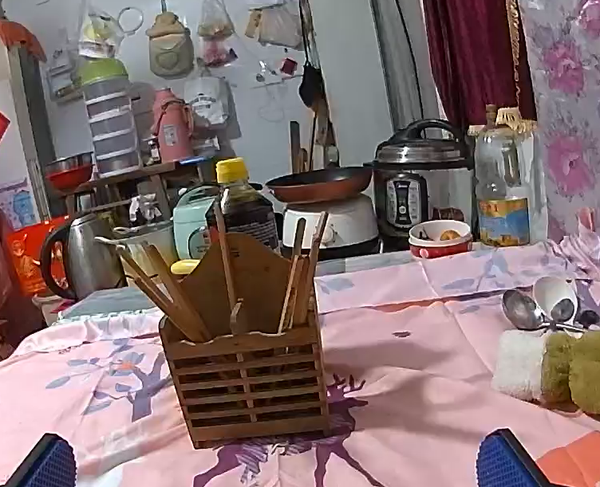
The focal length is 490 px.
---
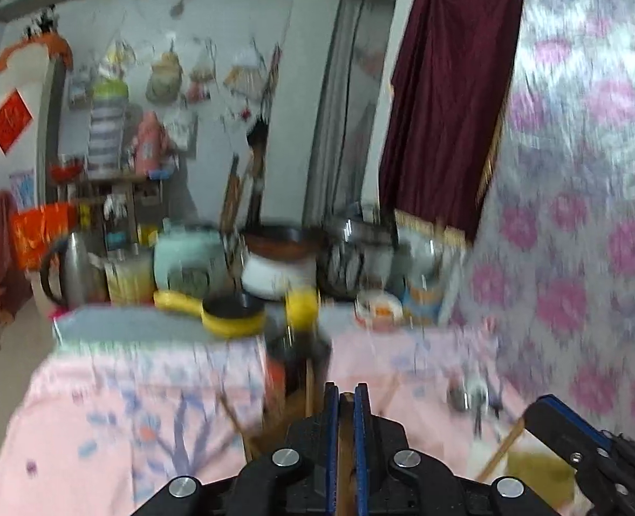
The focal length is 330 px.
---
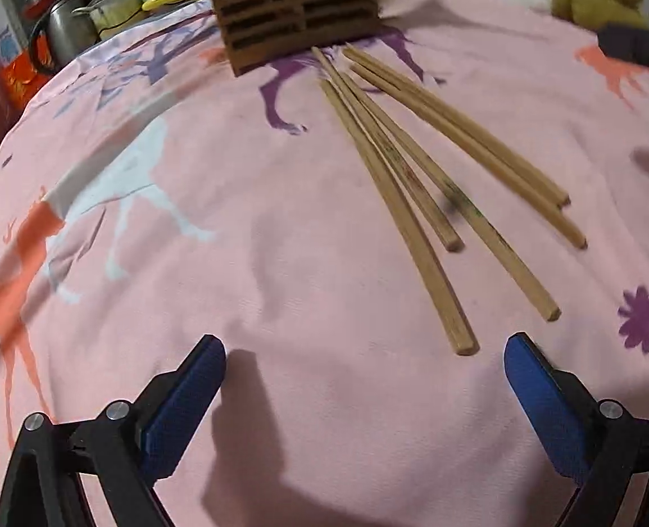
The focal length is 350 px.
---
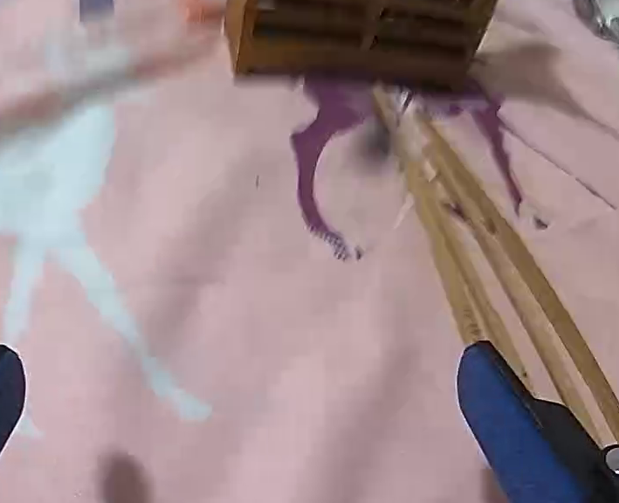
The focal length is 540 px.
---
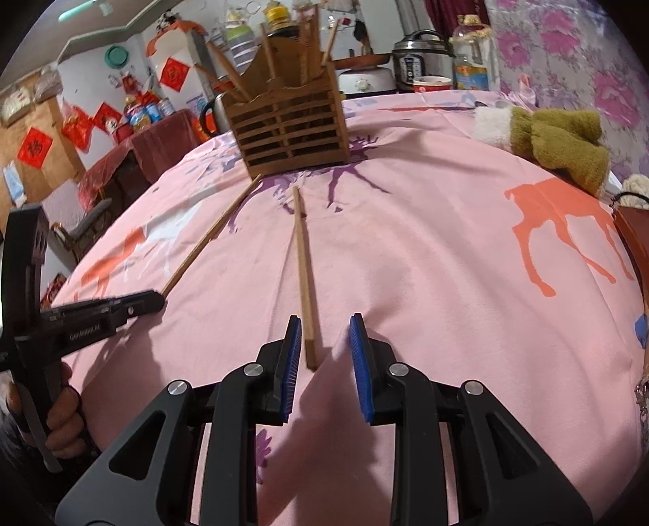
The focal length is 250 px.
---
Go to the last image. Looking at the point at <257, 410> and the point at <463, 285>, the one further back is the point at <463, 285>.
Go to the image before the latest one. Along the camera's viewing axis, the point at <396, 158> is 0.8 ft out.
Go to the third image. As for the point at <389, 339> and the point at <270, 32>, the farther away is the point at <270, 32>.
